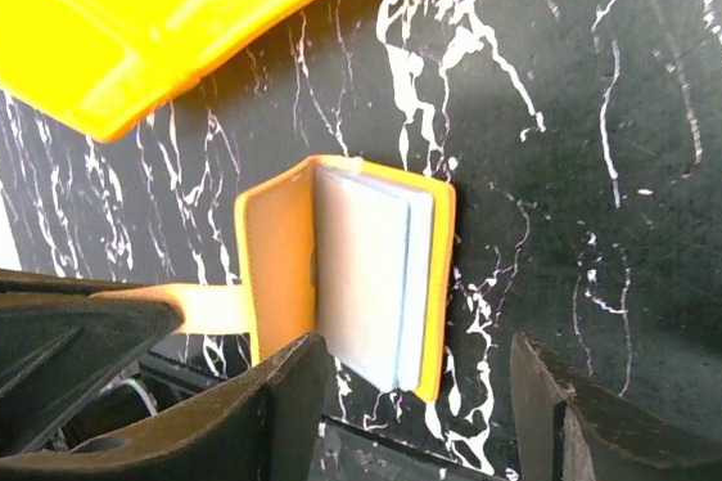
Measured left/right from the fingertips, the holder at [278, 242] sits 63 millimetres to the left.
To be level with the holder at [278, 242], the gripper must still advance 85 millimetres.
